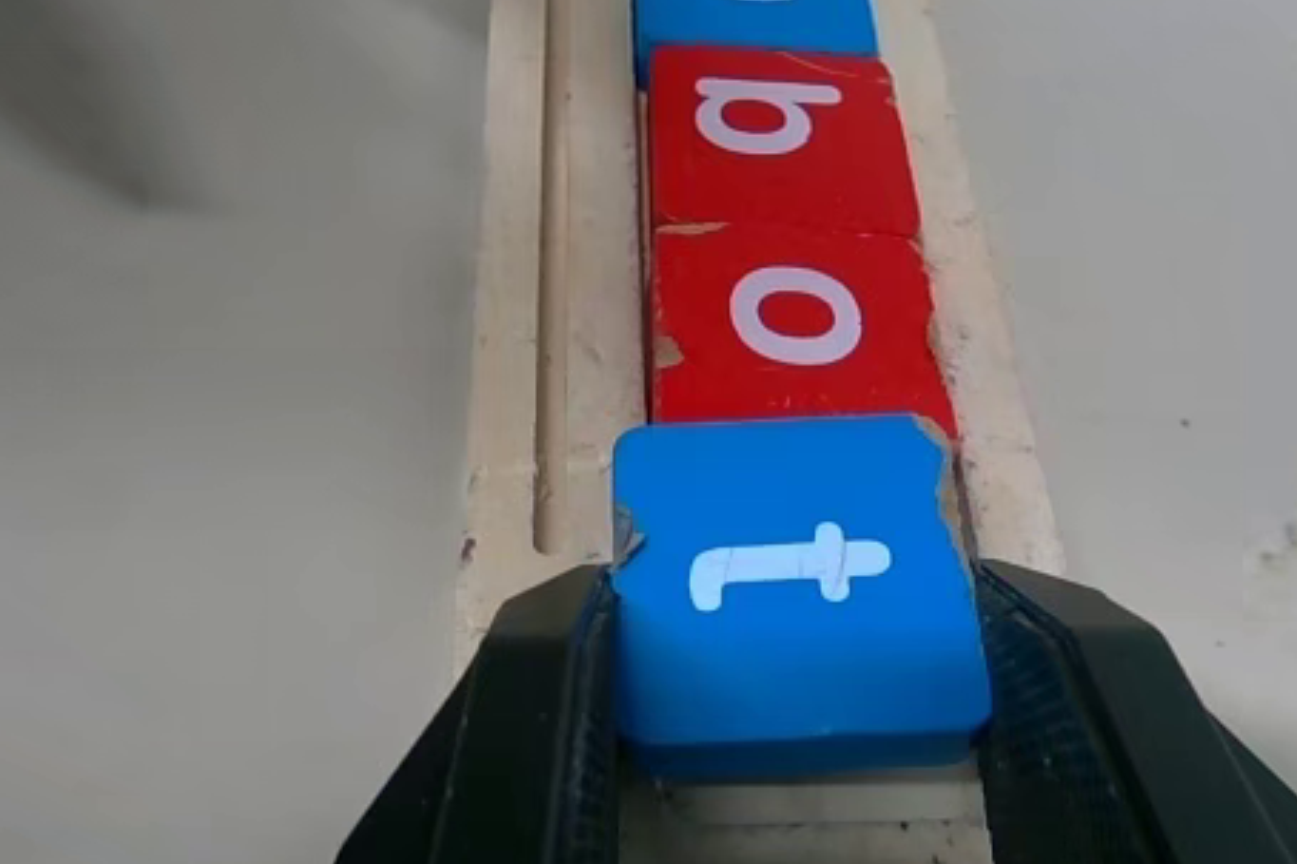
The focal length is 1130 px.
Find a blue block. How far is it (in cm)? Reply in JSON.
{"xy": [799, 628], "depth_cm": 8.9}
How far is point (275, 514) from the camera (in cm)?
11.7
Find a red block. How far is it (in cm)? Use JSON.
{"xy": [762, 135], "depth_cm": 12.9}
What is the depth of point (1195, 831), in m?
0.062
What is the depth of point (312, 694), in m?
0.108
